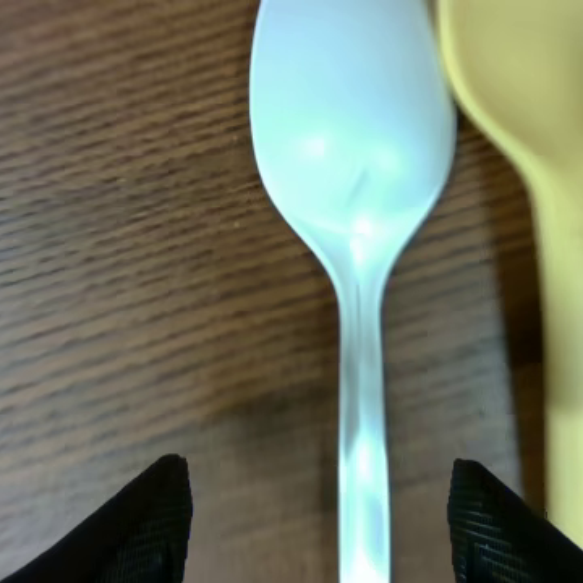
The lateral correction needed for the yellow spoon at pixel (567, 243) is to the right.
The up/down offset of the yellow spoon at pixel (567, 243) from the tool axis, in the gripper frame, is 38 millimetres up.
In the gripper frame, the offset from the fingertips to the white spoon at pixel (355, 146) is 6 millimetres right, 56 millimetres up and 20 millimetres forward.
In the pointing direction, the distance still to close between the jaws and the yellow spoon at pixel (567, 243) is 22 millimetres.
